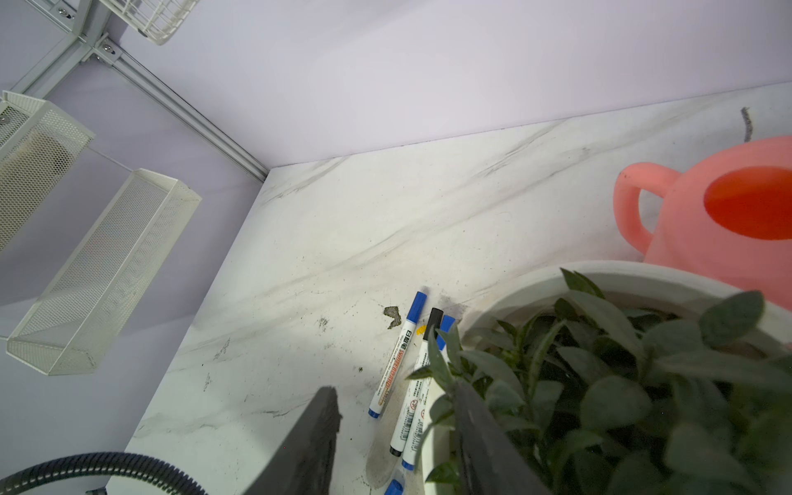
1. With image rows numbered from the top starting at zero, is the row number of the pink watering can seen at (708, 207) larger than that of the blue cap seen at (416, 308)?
No
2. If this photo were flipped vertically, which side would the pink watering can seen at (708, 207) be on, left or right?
Right
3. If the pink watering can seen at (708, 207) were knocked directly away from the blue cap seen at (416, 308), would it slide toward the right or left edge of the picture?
Right
